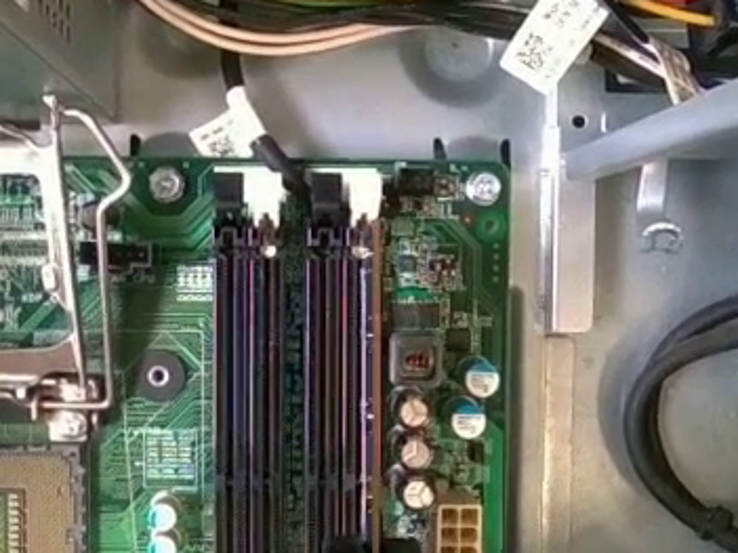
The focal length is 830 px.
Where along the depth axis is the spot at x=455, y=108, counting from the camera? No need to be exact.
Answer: roughly 0.20 m
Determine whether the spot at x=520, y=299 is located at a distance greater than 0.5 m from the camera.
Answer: no
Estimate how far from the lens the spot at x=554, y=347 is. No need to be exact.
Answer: roughly 0.21 m
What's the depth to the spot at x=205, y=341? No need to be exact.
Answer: roughly 0.19 m
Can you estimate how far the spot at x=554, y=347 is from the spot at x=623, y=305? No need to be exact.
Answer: roughly 0.02 m
